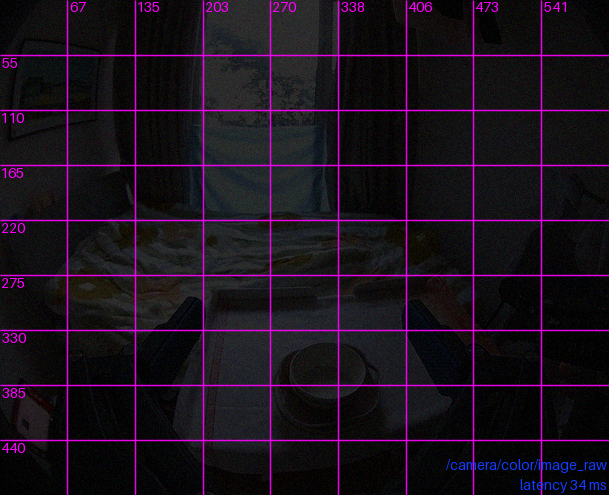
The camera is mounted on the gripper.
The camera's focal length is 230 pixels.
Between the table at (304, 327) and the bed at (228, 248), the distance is 75.1 cm.
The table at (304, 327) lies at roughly 51.2 cm from the camera.
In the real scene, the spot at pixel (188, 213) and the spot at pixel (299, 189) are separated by 83.1 cm, point to point.
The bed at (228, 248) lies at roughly 114.1 cm from the camera.
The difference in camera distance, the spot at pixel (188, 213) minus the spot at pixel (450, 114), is 40.1 cm.
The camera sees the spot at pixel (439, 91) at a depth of 111.6 cm.
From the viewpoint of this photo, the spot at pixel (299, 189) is 176.0 cm away.
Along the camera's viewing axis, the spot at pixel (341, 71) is 126.8 cm out.
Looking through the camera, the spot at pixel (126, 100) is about 104.1 cm away.
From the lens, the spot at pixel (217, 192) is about 166.7 cm away.
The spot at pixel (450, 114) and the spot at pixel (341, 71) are 75.1 cm apart.
